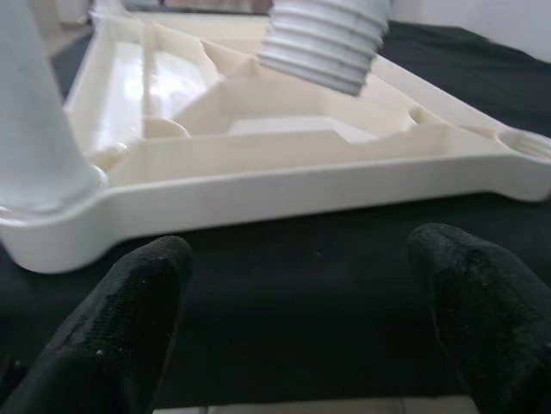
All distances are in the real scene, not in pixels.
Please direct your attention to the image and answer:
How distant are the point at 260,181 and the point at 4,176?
0.401ft

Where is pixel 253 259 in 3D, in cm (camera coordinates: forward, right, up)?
(20.4, -1.5, -3.0)

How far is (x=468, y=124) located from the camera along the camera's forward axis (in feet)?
1.069

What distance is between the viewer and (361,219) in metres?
0.241

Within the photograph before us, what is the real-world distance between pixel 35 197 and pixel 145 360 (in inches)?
5.22

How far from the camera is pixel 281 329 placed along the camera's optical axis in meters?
0.194

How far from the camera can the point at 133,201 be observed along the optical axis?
18.9 centimetres

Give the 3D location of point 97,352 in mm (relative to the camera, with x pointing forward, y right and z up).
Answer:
(57, -30, -24)

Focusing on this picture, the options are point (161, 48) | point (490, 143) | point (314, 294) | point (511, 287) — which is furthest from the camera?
point (161, 48)

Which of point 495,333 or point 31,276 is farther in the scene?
point 31,276

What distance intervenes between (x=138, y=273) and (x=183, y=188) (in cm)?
12.5

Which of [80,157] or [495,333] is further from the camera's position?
[80,157]

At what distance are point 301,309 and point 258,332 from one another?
2.7 centimetres

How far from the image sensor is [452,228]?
90mm

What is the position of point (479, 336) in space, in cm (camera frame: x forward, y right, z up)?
(6.9, 3.9, -2.6)

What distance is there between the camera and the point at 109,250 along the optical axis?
199mm

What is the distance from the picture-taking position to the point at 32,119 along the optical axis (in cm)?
14.7

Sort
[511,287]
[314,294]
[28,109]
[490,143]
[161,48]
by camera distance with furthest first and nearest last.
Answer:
[161,48] > [490,143] > [314,294] > [28,109] > [511,287]

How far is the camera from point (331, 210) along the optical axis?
23.9 cm

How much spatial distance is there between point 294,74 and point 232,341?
14.3 cm

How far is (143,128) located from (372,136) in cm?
21.4

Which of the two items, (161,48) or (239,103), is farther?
(161,48)

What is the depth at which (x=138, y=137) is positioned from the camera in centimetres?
22.7
